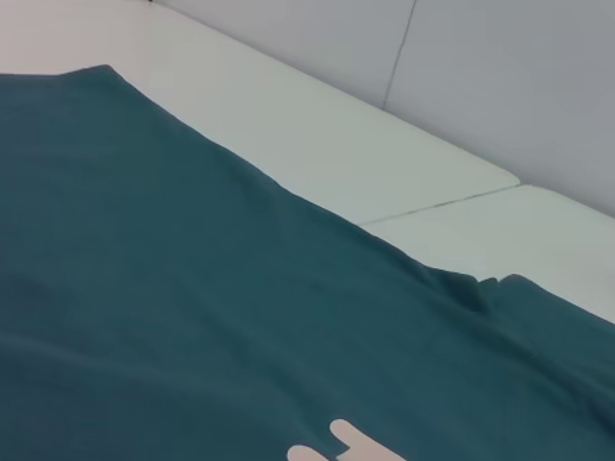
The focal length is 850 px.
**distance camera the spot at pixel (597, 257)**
about 68.8 centimetres

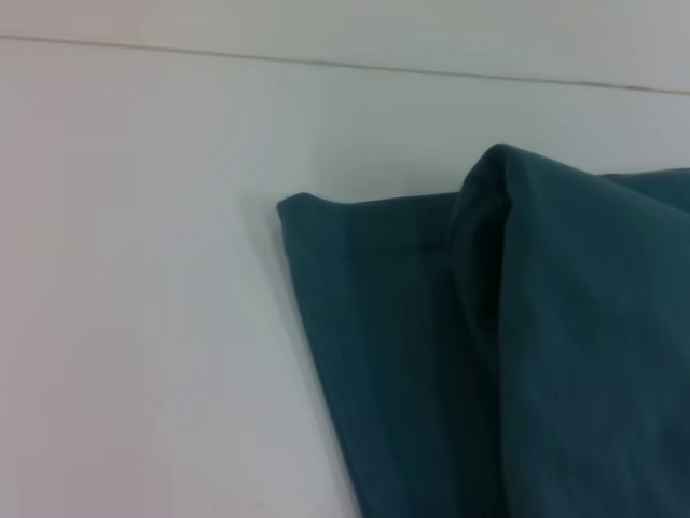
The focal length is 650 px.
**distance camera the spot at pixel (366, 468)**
about 20.5 centimetres

